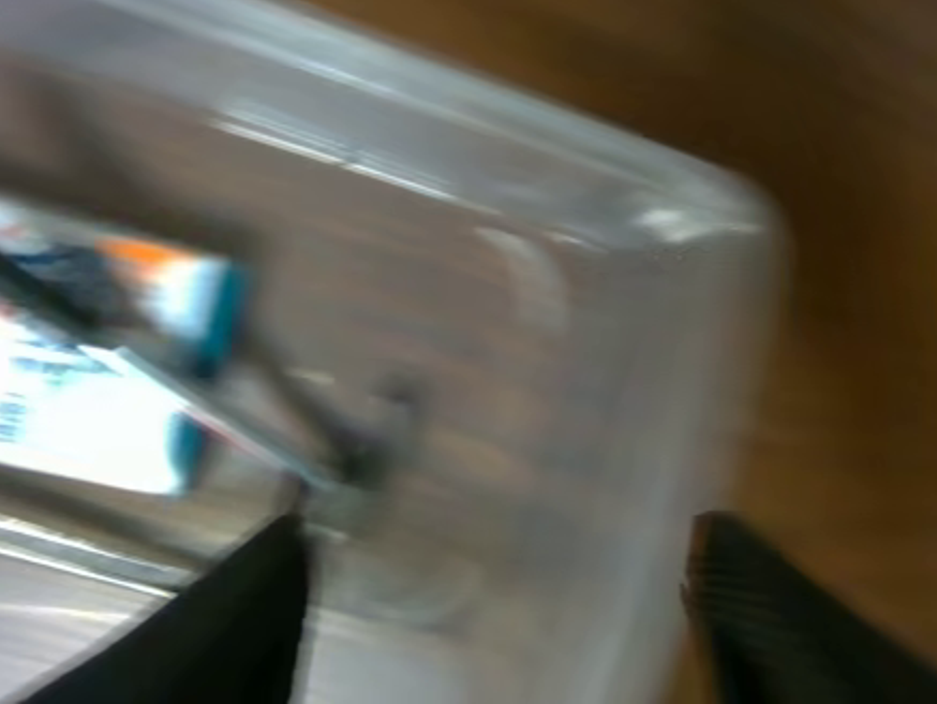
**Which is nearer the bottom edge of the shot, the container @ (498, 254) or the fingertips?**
The fingertips are closer to the bottom edge than the container @ (498, 254).

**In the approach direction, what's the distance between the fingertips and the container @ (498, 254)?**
It's 0.169 meters.

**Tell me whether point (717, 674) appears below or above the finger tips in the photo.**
In the photo, point (717, 674) is below the finger tips.

